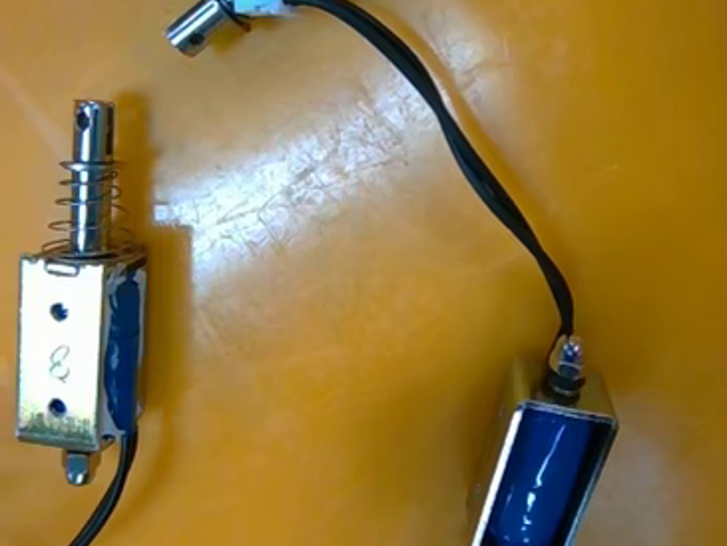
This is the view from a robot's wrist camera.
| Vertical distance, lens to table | 120 mm |
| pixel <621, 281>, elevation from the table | 0 mm |
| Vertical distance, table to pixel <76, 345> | 15 mm |
